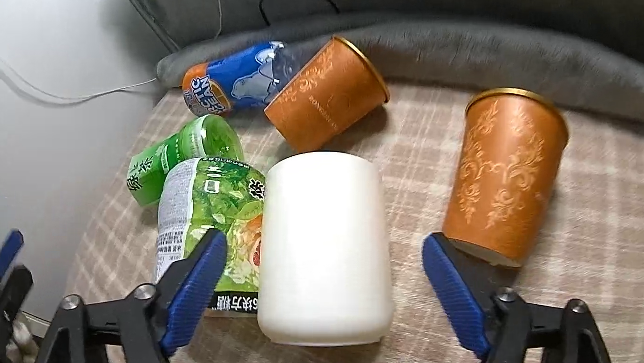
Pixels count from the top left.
Sliding the white cup located at (x=326, y=287) straight sideways in the image until it meets the orange cup located at (x=515, y=139), which direction would it travel: left or right? right
Ignoring the half of the frame that the orange cup located at (x=515, y=139) is in, which half remains to look at, right or left? left
